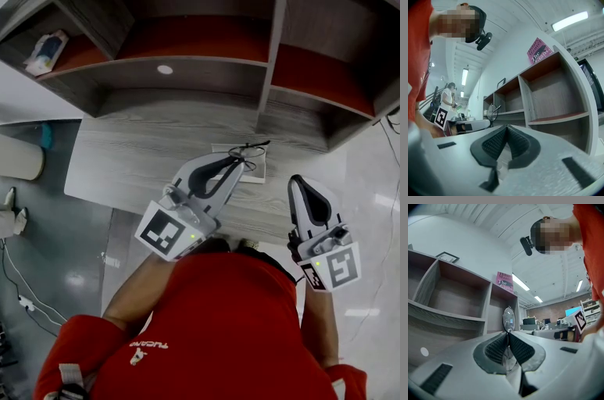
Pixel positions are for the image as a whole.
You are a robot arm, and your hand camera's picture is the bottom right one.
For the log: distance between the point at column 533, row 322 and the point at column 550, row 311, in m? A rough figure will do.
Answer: about 2.8m
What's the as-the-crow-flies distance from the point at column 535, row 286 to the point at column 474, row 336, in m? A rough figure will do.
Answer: about 3.2m
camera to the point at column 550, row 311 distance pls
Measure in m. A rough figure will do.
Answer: about 3.8m
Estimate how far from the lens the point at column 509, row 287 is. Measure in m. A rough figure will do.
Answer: about 0.5m
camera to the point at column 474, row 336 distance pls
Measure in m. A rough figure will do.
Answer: about 0.3m
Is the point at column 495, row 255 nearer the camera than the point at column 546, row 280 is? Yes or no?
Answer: yes
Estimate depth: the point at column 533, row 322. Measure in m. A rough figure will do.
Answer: about 2.1m
